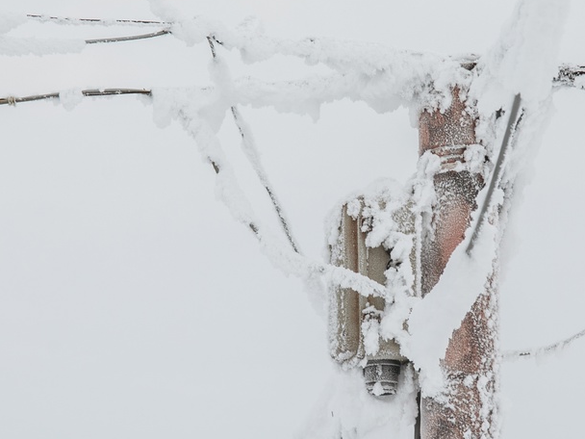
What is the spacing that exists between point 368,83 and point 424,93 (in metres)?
0.25

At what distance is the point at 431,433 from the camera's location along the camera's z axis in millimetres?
3083

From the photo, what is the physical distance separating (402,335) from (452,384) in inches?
9.6

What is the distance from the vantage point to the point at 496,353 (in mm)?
3182

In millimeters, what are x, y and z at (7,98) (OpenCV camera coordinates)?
(-1212, -514, 3981)

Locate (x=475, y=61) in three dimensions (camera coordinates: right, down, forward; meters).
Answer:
(0.69, -0.59, 3.33)

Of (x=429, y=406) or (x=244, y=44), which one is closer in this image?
(x=429, y=406)

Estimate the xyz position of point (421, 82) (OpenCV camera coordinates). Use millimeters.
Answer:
(494, -522, 3410)

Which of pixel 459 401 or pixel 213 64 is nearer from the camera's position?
pixel 459 401

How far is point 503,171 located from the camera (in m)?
3.24

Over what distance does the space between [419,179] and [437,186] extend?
8 cm

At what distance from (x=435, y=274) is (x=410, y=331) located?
29 cm

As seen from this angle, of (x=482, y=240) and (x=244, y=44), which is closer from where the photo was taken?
(x=482, y=240)

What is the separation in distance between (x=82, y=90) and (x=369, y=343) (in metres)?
1.72

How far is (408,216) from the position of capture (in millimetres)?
3301

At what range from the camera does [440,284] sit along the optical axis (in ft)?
9.93

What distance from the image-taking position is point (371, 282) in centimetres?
326

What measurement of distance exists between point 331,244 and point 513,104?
1.32m

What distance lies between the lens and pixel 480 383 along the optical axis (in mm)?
3102

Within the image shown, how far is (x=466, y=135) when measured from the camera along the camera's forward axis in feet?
10.8

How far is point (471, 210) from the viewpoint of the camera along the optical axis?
3.26 metres
